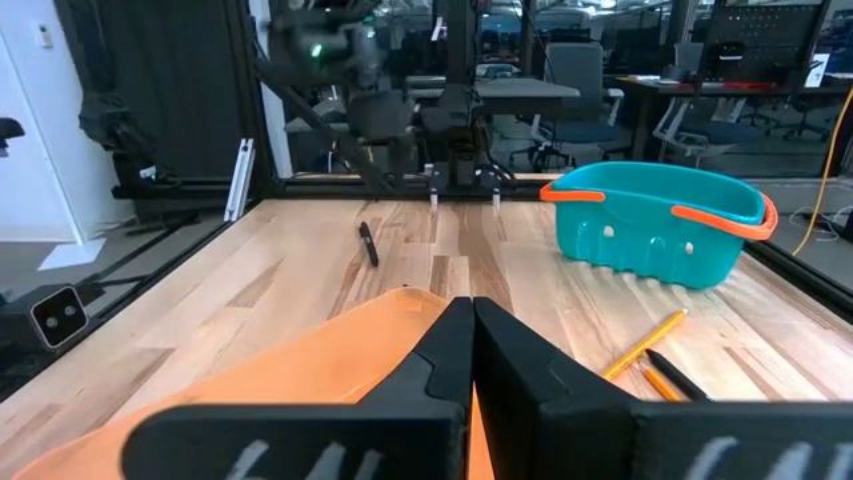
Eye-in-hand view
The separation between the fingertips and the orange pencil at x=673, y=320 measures 374 millimetres.
